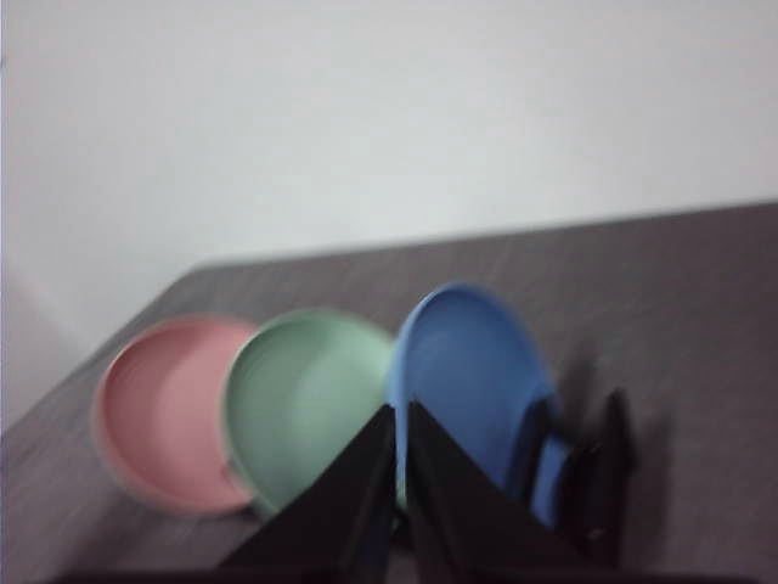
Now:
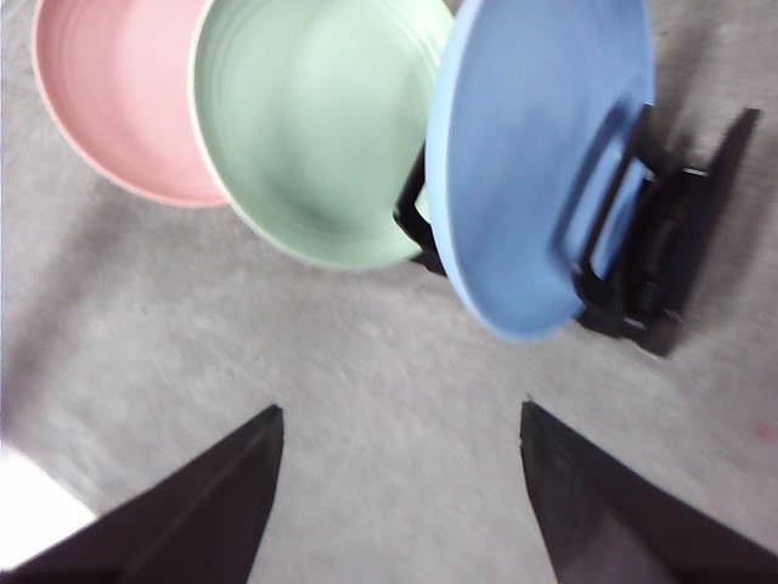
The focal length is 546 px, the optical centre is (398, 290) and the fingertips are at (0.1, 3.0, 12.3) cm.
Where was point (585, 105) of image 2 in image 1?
[504, 408]
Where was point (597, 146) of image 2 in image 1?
[522, 437]
